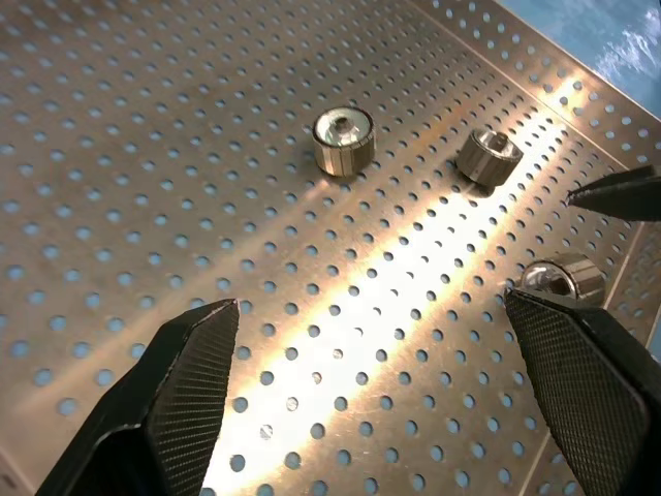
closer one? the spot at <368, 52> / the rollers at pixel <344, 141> the rollers at pixel <344, 141>
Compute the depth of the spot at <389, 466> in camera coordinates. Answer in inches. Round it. 9 in
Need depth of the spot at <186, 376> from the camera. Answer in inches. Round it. 3 in
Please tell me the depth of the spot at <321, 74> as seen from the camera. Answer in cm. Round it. 35 cm
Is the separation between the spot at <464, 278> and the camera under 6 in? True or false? false
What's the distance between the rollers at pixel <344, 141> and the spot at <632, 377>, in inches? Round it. 9 in
